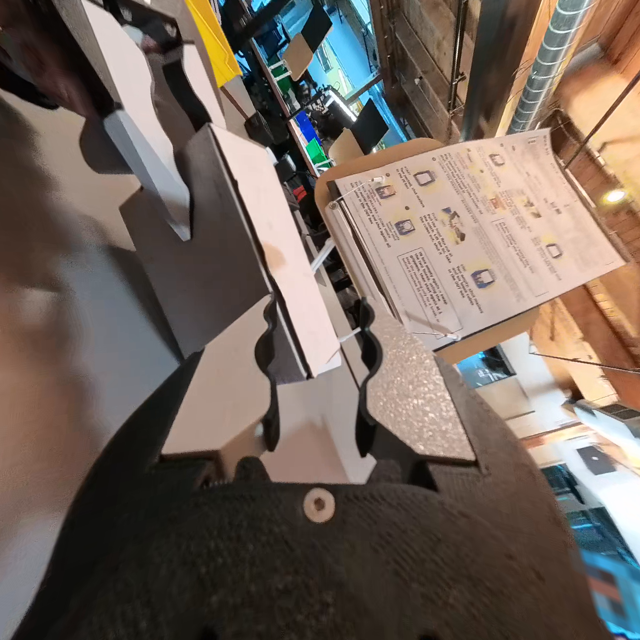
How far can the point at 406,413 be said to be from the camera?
0.072 metres

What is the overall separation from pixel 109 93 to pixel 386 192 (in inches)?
13.75

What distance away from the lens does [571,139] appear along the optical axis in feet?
10.691

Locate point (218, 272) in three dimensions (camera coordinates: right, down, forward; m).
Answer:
(-0.064, -0.030, 0.168)

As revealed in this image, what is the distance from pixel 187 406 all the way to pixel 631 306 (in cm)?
506.6

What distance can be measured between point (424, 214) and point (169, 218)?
0.351 m

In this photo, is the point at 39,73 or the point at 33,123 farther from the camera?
the point at 33,123

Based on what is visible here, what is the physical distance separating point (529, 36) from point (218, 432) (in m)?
3.999

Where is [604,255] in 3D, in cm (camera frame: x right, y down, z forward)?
(47.4, -10.7, 44.8)

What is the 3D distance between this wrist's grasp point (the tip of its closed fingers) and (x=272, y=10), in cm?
176.5

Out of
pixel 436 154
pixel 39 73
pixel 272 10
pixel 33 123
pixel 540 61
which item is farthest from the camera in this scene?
pixel 540 61

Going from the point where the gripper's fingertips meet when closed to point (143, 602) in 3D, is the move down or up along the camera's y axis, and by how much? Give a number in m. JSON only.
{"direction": "down", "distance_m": 0.056}

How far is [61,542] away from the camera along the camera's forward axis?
48 millimetres

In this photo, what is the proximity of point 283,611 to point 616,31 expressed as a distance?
436.7 cm

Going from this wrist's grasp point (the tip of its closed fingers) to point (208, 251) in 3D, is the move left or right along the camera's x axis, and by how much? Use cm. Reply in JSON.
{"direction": "left", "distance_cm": 6.9}

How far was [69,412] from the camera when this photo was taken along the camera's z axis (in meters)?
0.139

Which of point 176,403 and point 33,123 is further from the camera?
point 33,123

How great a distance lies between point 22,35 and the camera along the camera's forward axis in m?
0.130

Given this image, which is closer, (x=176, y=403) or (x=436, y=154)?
(x=176, y=403)

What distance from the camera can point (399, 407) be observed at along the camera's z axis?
73 millimetres

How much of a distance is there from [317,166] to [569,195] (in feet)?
6.857

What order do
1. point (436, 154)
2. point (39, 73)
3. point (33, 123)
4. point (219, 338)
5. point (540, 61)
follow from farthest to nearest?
point (540, 61) → point (436, 154) → point (33, 123) → point (39, 73) → point (219, 338)

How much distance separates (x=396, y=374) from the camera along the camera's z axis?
0.084 metres

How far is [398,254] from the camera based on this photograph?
37.6 centimetres

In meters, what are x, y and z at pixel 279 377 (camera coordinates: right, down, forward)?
(-0.026, 0.036, 0.169)

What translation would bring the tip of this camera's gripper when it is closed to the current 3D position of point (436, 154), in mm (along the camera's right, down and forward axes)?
(184, -246, 271)

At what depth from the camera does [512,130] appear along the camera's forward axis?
2.947m
